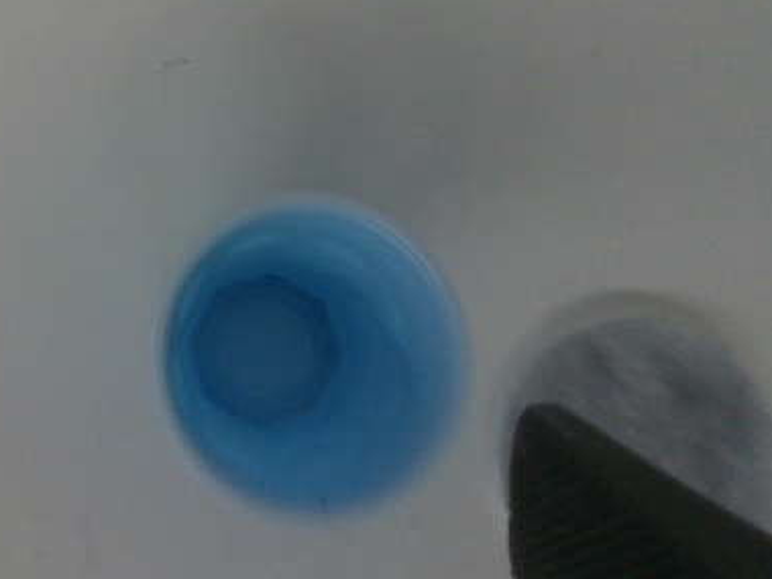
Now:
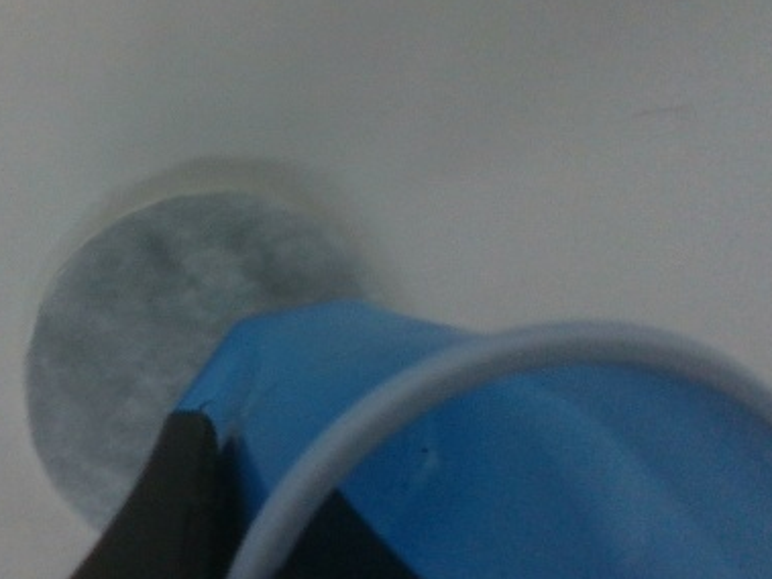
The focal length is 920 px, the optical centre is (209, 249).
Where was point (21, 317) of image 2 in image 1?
[488, 401]
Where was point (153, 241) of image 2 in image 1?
[592, 350]
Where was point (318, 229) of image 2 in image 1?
[717, 350]
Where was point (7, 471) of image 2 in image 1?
[474, 522]
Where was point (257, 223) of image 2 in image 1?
[671, 342]
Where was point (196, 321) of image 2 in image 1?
[625, 415]
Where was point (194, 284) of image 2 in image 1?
[624, 386]
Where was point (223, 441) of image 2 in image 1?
on the gripper
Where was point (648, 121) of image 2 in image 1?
out of view
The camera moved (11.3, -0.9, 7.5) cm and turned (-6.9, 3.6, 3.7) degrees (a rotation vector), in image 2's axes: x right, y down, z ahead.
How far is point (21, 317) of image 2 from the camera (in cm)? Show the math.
Match in image 1: (488, 401)
Lens distortion: small
With the camera's turn undone = (488, 401) rotated by (6.9, -3.6, -3.7) degrees = (429, 271)
Parallax in x = 429 - 21 = 408 px
Pixels from centre = 429 - 209 = 220 px
Depth = (focal length × move right - pixels from centre × move ahead) / parallax = (920 × 11.3 - 220 × 7.5) / 408 = (10396 - 1650) / 408 = 8746 / 408 = 21.4 cm
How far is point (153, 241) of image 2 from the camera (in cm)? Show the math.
Match in image 1: (592, 350)
Lens distortion: small
With the camera's turn undone = (592, 350) rotated by (6.9, -3.6, -3.7) degrees = (526, 215)
Parallax in x = 526 - 153 = 373 px
Pixels from centre = 526 - 209 = 317 px
Depth = (focal length × move right - pixels from centre × move ahead) / parallax = (920 × 11.3 - 317 × 7.5) / 373 = (10396 - 2377.5) / 373 = 8018.5 / 373 = 21.5 cm
